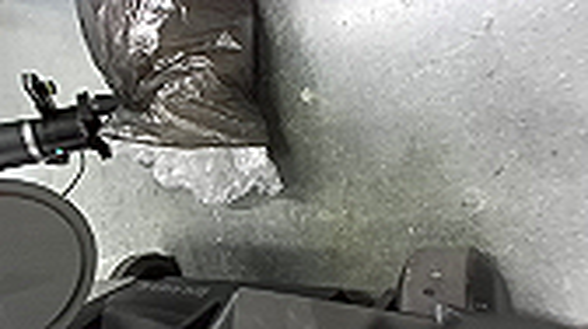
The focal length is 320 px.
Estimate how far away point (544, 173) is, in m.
0.290
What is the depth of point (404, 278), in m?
0.275
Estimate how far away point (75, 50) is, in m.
0.827
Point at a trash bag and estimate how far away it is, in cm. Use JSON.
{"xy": [169, 47], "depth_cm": 36.3}
